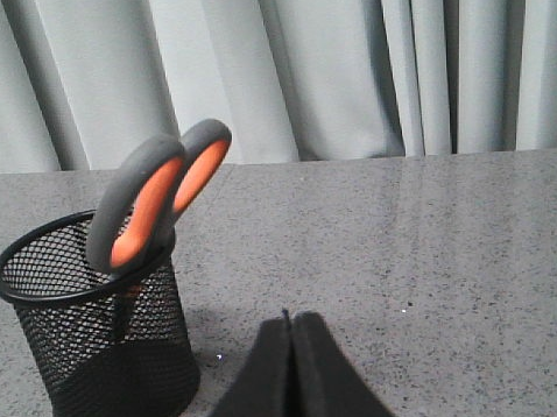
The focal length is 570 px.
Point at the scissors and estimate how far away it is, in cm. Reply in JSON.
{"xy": [168, 170], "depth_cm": 21.4}
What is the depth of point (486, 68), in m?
0.566
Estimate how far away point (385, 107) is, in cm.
61.9
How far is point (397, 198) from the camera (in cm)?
51.0
